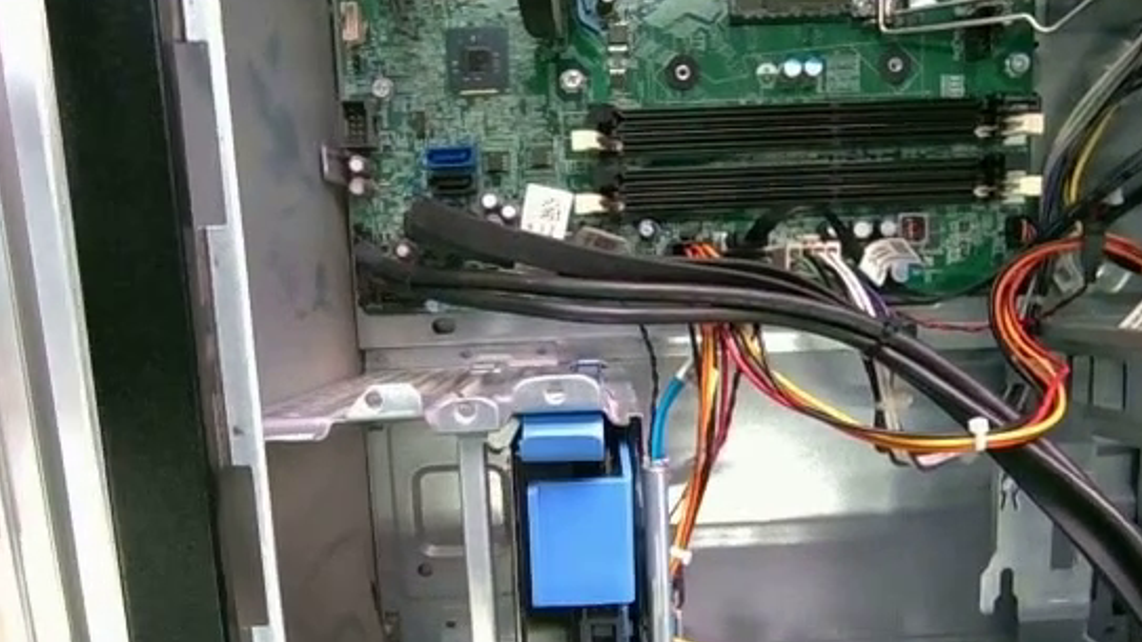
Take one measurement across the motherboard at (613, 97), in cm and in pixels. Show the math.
Actual size: about 24.1 cm
Edge pixels: (341, 97), (1033, 97)
Size in the image = 1033 - 341 = 692 px
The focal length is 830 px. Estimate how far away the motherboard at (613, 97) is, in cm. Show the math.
Depth = focal length * actual size / size in the image = 830 * 24.1 / 692 = 28.9 cm
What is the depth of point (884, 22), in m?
0.286
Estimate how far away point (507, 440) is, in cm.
17.5
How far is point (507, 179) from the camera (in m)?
0.295
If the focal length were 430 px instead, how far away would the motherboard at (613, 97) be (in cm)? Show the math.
Depth = focal length * actual size / size in the image = 430 * 24.1 / 692 = 15.0 cm
